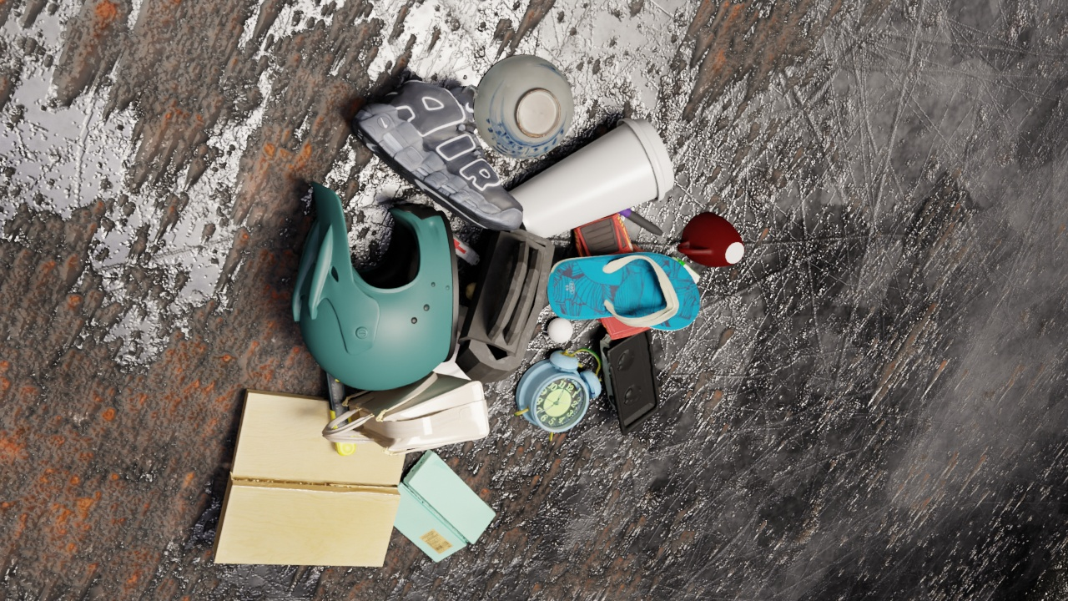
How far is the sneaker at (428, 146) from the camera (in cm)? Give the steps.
Opposite edges: (364, 106), (520, 226)
Actual span across the view ≈ 25.7 cm
Apparent span = sqrt((520 - 364)^2 + (226 - 106)^2) = 197 px
Focal length ≈ 770 px
Depth = focal length * actual span / apparent span = 770 * 25.7 / 197 = 100.5 cm
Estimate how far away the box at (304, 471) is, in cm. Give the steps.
Opposite edges: (228, 478), (399, 478)
Actual span across the view ≈ 25.4 cm
Apparent span = 399 - 228 = 171 px
Depth = focal length * actual span / apparent span = 770 * 25.4 / 171 = 114.4 cm
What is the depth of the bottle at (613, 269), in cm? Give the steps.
Opposite edges: (628, 245), (632, 327)
Actual span across the view ≈ 13.3 cm
Apparent span = sqrt((632 - 628)^2 + (327 - 245)^2) = 82 px
Depth = focal length * actual span / apparent span = 770 * 13.3 / 82 = 124.9 cm
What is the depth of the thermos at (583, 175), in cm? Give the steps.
Opposite edges: (522, 211), (667, 152)
Actual span across the view ≈ 22.7 cm
Apparent span = sqrt((667 - 522)^2 + (211 - 152)^2) = 157 px
Depth = focal length * actual span / apparent span = 770 * 22.7 / 157 = 111.3 cm
